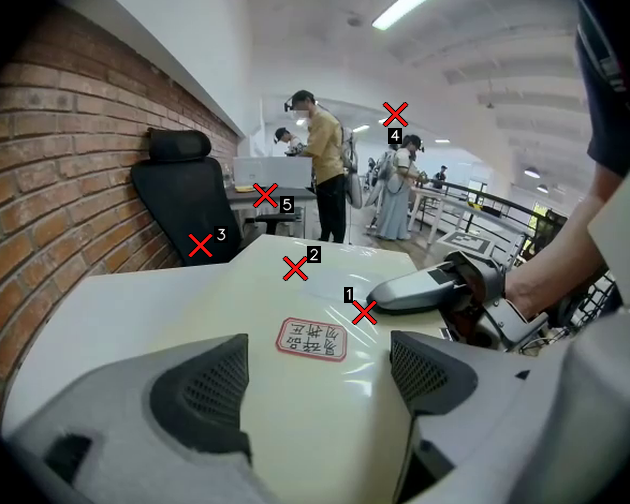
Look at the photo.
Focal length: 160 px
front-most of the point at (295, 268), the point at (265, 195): the point at (295, 268)
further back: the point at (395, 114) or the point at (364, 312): the point at (395, 114)
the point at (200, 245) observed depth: 0.633 m
